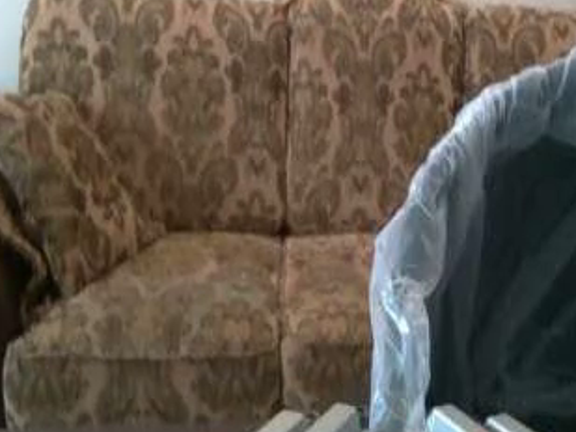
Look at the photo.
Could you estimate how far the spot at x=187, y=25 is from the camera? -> 177.6 centimetres
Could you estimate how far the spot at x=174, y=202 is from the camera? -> 176.2 centimetres
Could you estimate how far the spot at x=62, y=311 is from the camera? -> 129.7 centimetres
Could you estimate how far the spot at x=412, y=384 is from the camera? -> 21.8 centimetres
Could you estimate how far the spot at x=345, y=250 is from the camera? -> 160.9 centimetres
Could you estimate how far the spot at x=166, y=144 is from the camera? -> 176.3 centimetres
